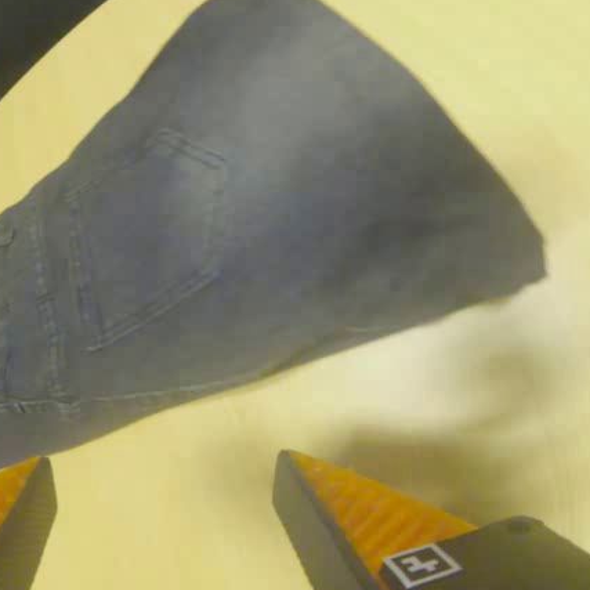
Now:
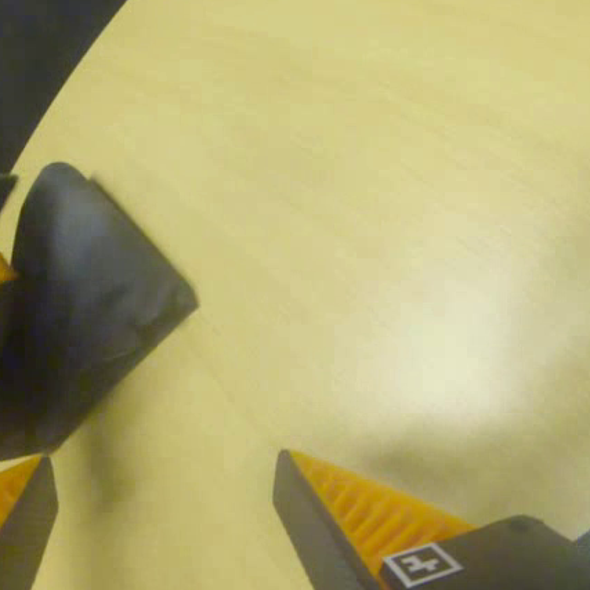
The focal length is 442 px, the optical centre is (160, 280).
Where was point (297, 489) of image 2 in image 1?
on the gripper
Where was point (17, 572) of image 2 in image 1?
on the gripper
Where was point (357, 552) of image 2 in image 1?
on the gripper
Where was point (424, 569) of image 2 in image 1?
on the gripper
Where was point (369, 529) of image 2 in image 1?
on the gripper
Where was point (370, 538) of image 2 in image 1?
on the gripper
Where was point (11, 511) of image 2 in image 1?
on the gripper
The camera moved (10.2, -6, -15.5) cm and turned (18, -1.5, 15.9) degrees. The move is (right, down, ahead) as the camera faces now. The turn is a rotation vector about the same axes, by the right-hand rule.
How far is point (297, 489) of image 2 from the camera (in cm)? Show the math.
Same point in image 1: it moves with the camera, so can't triangulate
Estimated depth: about 12.3 cm
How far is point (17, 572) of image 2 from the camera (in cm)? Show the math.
Same point in image 1: it moves with the camera, so can't triangulate
Estimated depth: about 9.4 cm
